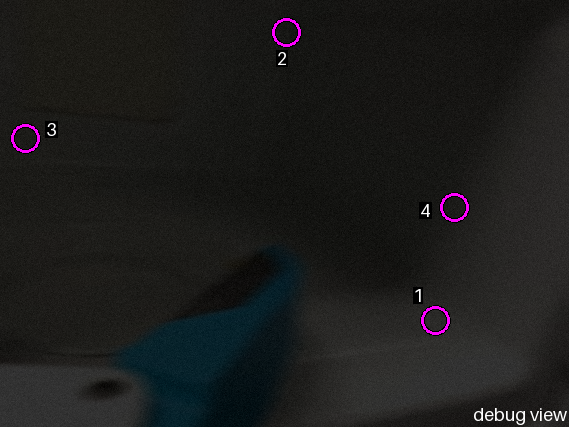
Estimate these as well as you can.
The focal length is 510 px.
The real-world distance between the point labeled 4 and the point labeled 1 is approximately 55 millimetres.
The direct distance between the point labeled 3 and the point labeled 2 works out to 207 millimetres.
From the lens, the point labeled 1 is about 249 millimetres away.
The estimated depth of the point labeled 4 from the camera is 252 millimetres.
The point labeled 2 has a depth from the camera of 396 millimetres.
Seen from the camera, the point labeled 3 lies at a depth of 350 millimetres.
